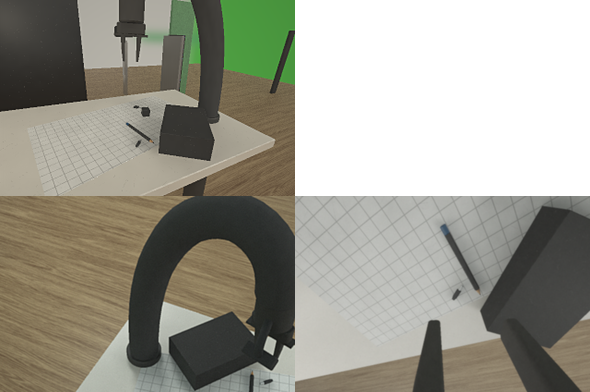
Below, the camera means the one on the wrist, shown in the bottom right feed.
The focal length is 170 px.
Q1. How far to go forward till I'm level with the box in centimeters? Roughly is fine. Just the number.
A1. 15

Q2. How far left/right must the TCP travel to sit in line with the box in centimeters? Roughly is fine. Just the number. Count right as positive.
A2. +14

